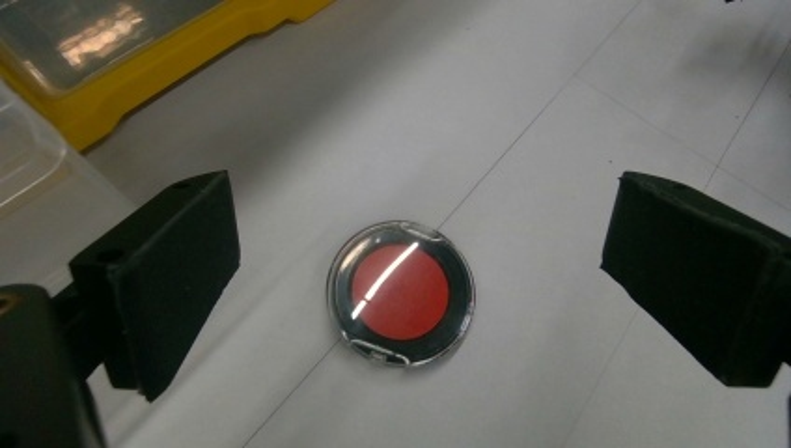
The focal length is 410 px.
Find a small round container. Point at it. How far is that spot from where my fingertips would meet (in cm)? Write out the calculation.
Where the fingertips would meet: at (413, 206), depth ≈ 10.8 cm
Small round container: at (400, 282), depth ≈ 17.0 cm
Forward = object depth - fingertip depth = 17.0 - 10.8 = 6.2 cm
Right of the fingertips ≈ -0.3 cm
Down from the fingertips ≈ 2.9 cm
Total distance = √(forward² + right² + down²) = √(6.2² + (-0.3)² + 2.9²) = 6.9 cm
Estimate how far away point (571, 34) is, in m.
0.256
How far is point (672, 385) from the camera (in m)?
0.170
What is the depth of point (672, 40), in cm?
26.3
